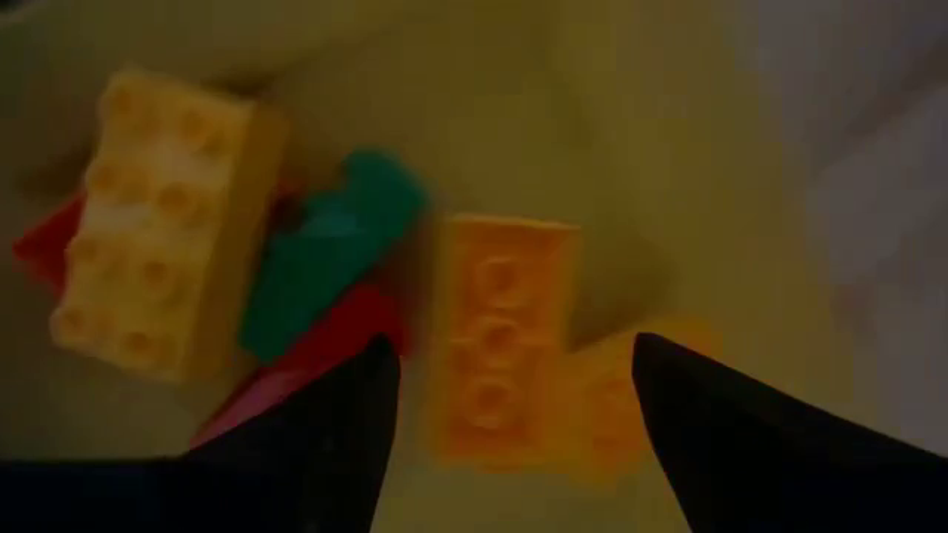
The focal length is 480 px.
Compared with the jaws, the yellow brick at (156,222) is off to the left.
